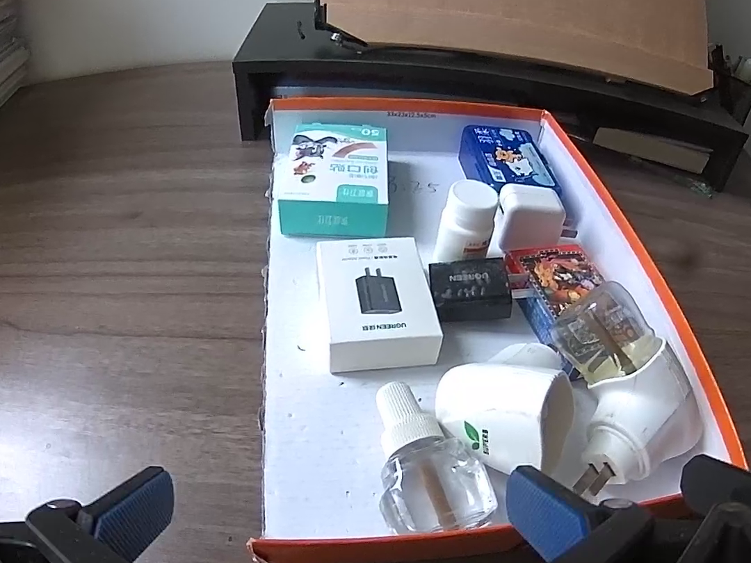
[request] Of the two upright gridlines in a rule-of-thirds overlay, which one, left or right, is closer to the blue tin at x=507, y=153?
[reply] right
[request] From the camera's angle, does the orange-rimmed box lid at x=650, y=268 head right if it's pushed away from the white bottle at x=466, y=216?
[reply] yes
